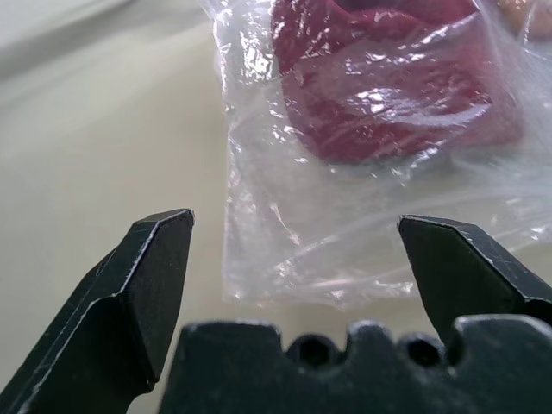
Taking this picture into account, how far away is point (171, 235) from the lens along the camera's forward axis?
82 millimetres

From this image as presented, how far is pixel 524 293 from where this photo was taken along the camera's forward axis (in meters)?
0.058

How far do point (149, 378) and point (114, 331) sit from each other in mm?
14

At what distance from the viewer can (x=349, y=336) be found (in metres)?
0.057

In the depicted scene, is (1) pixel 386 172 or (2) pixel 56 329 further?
(1) pixel 386 172

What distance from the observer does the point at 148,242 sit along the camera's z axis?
70 mm

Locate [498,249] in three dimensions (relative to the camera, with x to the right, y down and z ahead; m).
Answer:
(0.047, 0.009, 0.069)

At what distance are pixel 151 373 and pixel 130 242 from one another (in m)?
0.026

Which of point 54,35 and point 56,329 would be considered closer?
point 56,329

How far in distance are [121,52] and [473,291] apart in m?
0.298

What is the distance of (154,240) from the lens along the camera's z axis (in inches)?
2.82

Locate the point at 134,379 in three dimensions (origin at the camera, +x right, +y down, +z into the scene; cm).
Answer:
(-2.6, 3.3, 6.4)

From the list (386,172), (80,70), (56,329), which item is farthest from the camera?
(80,70)

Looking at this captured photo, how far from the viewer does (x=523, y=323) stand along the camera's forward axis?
0.051 meters

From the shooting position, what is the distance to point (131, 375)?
6.3 centimetres

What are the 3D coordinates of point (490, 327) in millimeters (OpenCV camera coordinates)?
(33, 18, 51)

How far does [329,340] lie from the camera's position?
5.6 cm

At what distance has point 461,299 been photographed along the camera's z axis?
0.072 metres

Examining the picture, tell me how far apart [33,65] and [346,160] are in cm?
28.6

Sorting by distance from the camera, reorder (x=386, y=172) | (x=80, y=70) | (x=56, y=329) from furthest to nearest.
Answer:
(x=80, y=70) → (x=386, y=172) → (x=56, y=329)

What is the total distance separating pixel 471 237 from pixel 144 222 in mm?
72

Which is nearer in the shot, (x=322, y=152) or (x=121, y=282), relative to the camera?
(x=121, y=282)
